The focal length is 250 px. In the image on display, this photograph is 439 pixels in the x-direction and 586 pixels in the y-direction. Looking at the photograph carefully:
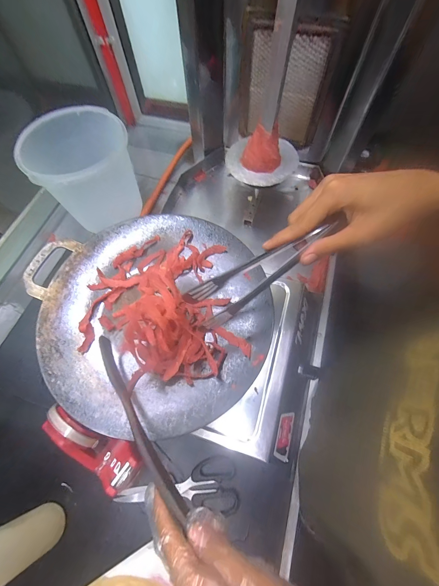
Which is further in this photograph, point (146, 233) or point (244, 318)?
point (146, 233)

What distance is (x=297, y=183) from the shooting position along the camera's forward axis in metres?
0.645

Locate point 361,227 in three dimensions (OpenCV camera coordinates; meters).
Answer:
(0.146, -0.067, 0.259)

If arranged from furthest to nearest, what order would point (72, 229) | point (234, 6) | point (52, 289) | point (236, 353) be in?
point (72, 229)
point (234, 6)
point (52, 289)
point (236, 353)

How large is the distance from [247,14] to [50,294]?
563mm

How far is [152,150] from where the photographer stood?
78.8 cm

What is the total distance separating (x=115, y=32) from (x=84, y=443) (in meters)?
0.904

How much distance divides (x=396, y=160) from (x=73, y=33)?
2.936ft

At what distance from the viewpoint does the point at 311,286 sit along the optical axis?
52.0 cm

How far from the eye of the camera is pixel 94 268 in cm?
41.0

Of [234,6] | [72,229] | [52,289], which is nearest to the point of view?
[52,289]

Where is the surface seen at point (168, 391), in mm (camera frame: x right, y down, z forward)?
(-70, 135, 343)

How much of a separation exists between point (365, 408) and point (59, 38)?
111.9cm

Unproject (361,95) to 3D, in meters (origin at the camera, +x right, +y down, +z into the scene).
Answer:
(0.267, -0.372, 0.474)

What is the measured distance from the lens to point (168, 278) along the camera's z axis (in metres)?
0.393

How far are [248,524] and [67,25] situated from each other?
1164 mm

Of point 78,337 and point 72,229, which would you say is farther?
point 72,229

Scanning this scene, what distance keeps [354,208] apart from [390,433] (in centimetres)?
21.6

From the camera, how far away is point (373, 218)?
253 millimetres

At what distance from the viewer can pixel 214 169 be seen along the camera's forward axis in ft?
2.212

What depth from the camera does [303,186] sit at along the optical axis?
646 mm

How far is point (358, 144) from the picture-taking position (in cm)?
58.7

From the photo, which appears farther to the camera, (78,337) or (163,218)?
(163,218)
